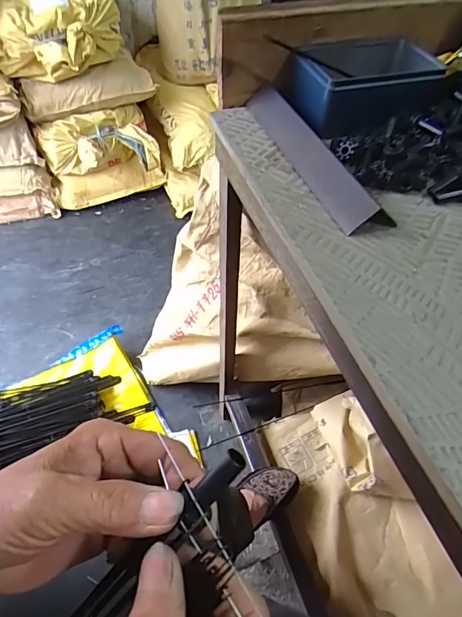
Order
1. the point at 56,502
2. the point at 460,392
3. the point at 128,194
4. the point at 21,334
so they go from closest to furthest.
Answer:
the point at 56,502 < the point at 460,392 < the point at 21,334 < the point at 128,194

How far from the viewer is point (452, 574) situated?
79.1cm

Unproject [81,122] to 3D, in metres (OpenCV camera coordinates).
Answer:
(-0.516, -0.638, 1.477)

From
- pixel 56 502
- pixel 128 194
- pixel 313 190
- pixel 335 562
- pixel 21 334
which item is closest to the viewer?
pixel 56 502

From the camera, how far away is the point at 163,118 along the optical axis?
163.7 centimetres

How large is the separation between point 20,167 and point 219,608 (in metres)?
1.611

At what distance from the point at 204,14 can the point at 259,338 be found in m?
1.136

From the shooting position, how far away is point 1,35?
125.2cm

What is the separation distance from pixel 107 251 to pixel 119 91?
0.535 meters

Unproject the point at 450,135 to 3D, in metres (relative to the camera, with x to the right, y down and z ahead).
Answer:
(0.226, -0.178, 0.445)

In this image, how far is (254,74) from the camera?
492 millimetres

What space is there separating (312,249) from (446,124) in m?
0.239

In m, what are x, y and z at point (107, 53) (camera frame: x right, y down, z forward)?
(-0.396, -0.820, 1.382)

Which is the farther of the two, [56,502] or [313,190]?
[313,190]

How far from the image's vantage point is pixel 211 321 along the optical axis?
918 millimetres

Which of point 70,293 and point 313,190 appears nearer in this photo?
point 313,190

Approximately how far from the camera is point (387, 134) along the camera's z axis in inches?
17.31

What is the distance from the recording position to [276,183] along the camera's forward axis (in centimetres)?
41.7

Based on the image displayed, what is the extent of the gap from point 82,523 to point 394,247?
0.312 meters

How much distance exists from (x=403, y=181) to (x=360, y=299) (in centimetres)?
15.5

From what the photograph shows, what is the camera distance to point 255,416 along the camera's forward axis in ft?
3.838

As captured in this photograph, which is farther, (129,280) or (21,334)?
(129,280)

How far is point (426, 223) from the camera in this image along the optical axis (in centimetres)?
39.1
